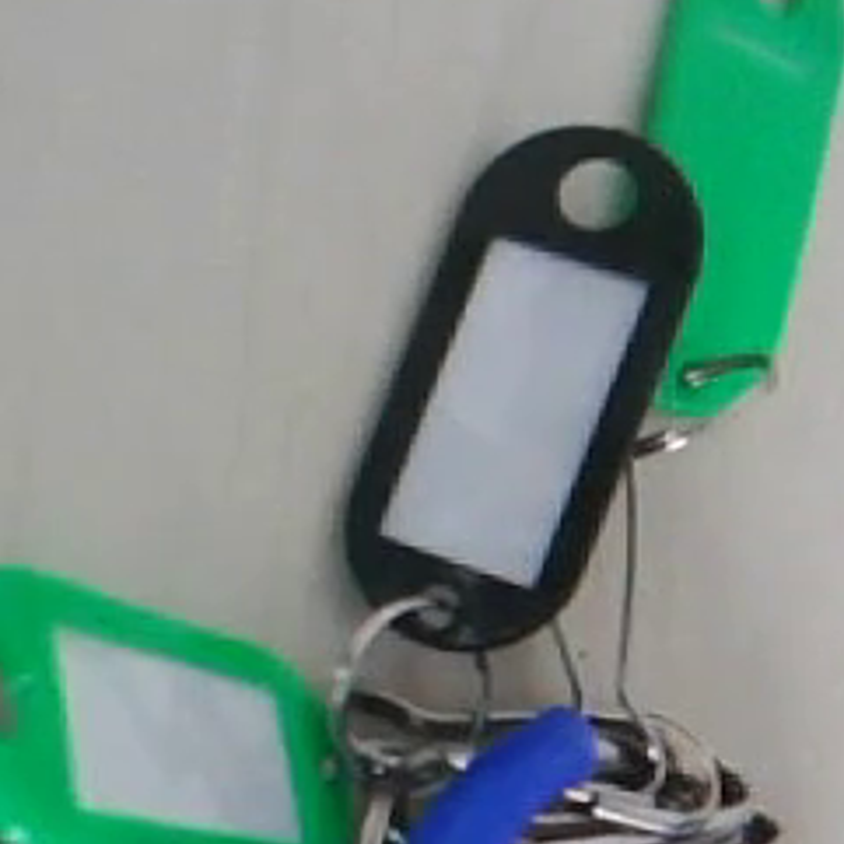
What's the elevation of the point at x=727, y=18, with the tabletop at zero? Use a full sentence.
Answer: The point at x=727, y=18 is 0.0 cm above the tabletop.
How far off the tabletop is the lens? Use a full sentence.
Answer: The camera is 13.0 cm above the tabletop.
